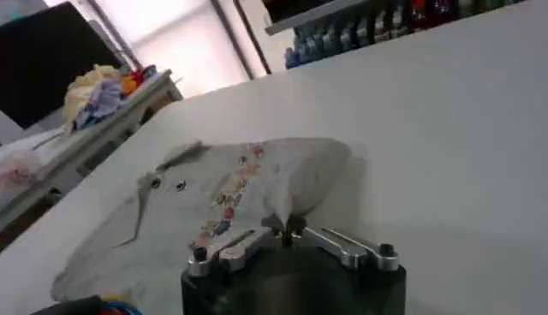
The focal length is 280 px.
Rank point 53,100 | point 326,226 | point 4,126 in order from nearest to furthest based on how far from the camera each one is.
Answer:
point 326,226, point 53,100, point 4,126

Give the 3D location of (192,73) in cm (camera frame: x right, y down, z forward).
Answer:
(-77.7, -81.8, 258.1)

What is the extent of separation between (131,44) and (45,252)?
9.013 feet

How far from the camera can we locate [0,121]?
2079mm

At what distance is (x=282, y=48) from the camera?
80.70 inches

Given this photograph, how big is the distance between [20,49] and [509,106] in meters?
1.508

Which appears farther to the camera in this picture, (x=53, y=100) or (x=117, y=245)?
(x=53, y=100)

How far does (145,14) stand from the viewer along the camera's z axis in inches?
91.82

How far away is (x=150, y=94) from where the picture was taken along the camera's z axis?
3.903ft

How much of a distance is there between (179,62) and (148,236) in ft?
8.399

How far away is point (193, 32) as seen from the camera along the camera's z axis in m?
2.270

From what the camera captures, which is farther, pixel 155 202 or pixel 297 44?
pixel 297 44

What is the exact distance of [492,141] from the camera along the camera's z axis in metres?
0.215

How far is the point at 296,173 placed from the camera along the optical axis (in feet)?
0.850

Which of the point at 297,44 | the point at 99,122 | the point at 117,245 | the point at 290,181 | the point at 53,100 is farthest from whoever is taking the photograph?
the point at 297,44

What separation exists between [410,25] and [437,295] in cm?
117.6

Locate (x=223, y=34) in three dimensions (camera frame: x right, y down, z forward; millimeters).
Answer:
(-419, -989, 2180)

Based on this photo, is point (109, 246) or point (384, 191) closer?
point (384, 191)

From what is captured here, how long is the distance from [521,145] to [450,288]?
12.3 cm

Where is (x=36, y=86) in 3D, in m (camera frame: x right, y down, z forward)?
(-0.946, -0.301, 1.101)

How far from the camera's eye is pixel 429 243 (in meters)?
0.179

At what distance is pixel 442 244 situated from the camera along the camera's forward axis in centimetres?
17.5

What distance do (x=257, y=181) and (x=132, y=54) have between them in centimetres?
298.7
